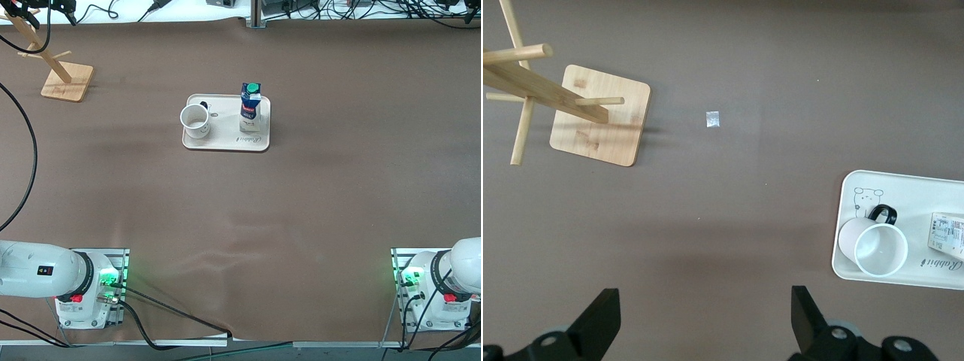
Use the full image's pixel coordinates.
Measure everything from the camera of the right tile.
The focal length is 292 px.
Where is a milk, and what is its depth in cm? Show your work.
Pixel: (947, 234)
Opposite edges: (946, 213), (946, 252)
Apparent size = 252 - 213 = 39 px
Physical size ≈ 7.5 cm
Distance = focal length * physical size / apparent size = 292 * 7.5 / 39 = 56.2 cm
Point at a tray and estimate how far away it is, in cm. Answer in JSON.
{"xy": [846, 209], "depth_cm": 57.6}
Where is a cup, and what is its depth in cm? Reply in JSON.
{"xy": [880, 248], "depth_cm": 57.6}
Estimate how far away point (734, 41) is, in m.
0.547
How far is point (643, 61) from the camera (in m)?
0.544
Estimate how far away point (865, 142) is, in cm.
56.9
